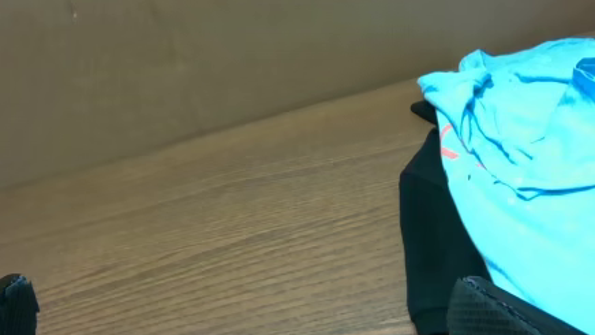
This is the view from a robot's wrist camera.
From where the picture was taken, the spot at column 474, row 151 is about 42.4cm away.
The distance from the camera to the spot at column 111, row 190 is 56.2cm.
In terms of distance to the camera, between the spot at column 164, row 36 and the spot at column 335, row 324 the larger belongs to the spot at column 164, row 36.
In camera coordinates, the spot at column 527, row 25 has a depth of 60.1cm.
